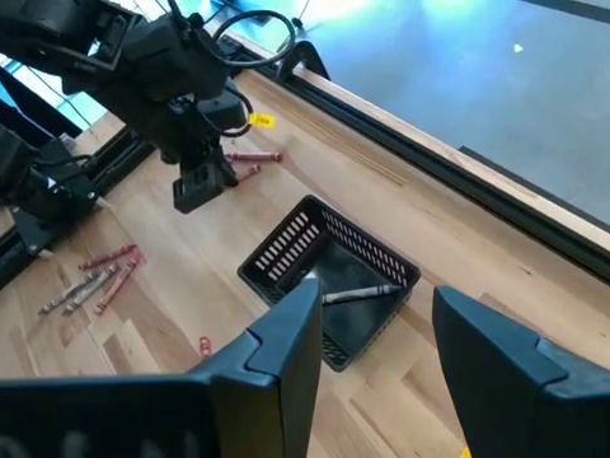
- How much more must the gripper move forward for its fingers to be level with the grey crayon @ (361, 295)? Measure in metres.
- 0.273 metres.
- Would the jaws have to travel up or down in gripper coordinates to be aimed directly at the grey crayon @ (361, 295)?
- Down.
